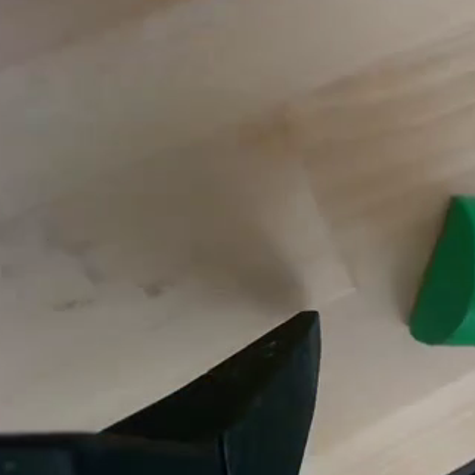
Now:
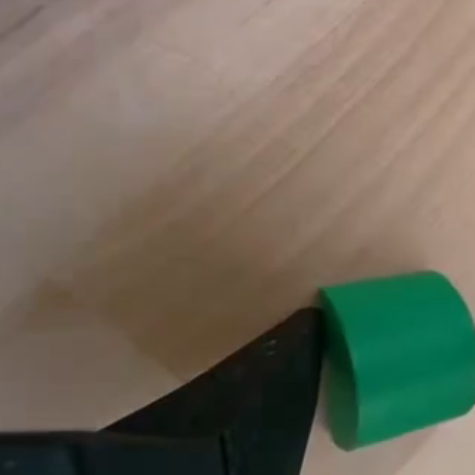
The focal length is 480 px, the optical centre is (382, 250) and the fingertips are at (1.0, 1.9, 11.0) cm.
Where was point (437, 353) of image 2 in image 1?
out of view
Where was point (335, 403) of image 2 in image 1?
[437, 299]
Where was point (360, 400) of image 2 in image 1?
[471, 303]
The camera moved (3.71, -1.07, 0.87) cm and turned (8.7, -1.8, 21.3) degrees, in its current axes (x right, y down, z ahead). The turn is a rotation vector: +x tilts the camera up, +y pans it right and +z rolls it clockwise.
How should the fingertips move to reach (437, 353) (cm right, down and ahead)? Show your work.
Same point in image 1: out of view, so can't triangulate
Estimated depth ~ 10.1 cm
Right of the camera = (x - centre x) * depth / focal length = (437 - 382) * 10.1 / 480 = 1.2 cm
Down from the camera = (y - centre y) * depth / focal length = (353 - 250) * 10.1 / 480 = 2.2 cm
Offset = (right, down, depth) - fingertips = (1.2, 2.2, 10.1) - (1.0, 1.9, 11.0) = (0.2, 0.3, -0.9) cm
If I closed now, would that point be between the fingertips? yes
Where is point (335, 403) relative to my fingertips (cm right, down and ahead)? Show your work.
Same point in image 1: (437, 299)
Lens distortion: small
Without the rotation = (437, 299) rotated by (-8.7, 1.8, -21.3) degrees = (482, 346)
Disparity in x = 482 - 335 = 147 px
Pixels from centre = 482 - 382 = 100 px
Depth = (focal length * move right - pixels from centre * move ahead) / disparity = (480 * 3.71 - 100 * 0.87) / 147 = (1780.8 - 87) / 147 = 1693.8 / 147 = 11.5 cm
Right of the camera = (x - centre x) * depth / focal length = (335 - 382) * 11.5 / 480 = -1.1 cm
Down from the camera = (y - centre y) * depth / focal length = (403 - 250) * 11.5 / 480 = 3.7 cm
Offset = (right, down, depth) - fingertips = (-1.1, 3.7, 11.5) - (1.0, 1.9, 11.0) = (-2.1, 1.8, 0.5) cm
If I closed now, would that point be between the fingertips? no
